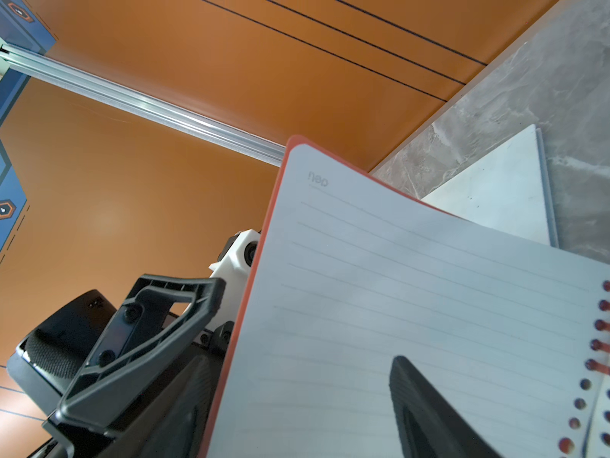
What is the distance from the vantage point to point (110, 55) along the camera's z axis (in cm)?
55.0

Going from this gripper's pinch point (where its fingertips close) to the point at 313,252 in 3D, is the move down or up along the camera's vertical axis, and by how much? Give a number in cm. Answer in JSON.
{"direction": "up", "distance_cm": 4.0}

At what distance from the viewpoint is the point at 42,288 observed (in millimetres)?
624

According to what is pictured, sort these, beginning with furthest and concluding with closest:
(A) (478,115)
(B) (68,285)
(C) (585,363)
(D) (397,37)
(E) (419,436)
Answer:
(B) (68,285) > (D) (397,37) > (A) (478,115) > (C) (585,363) > (E) (419,436)

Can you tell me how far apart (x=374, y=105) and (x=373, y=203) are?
402 millimetres

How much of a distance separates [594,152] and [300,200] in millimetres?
203

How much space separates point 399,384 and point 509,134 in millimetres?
260

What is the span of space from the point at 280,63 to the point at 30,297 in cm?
78.0

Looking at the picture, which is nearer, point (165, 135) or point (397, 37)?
point (397, 37)

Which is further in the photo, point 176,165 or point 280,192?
point 176,165

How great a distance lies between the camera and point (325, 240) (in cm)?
11.4

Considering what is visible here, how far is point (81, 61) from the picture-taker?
0.605 m

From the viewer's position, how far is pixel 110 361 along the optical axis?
0.123 meters

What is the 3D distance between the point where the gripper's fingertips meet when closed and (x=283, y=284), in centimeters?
3.1

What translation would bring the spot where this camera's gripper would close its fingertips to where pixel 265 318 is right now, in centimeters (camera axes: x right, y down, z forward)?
(-1.5, -1.6, 0.6)

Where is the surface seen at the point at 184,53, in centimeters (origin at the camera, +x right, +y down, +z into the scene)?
(-22.9, -31.1, 47.7)

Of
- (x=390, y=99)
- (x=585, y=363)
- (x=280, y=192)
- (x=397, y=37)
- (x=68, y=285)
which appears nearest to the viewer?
(x=280, y=192)

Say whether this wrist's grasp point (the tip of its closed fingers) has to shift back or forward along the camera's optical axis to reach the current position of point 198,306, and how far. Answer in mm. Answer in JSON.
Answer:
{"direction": "forward", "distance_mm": 19}

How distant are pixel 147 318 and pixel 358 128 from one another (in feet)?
1.646

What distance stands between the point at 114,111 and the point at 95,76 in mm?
80

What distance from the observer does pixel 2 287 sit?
2.012 feet

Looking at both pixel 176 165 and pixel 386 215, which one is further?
pixel 176 165

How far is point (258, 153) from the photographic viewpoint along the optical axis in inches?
27.95

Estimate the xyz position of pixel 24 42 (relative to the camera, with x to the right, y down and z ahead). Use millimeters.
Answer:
(-667, -414, 591)

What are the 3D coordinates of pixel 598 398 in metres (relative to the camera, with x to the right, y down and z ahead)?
(0.152, 0.082, 0.137)

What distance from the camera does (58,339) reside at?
181mm

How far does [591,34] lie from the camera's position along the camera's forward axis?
195 mm
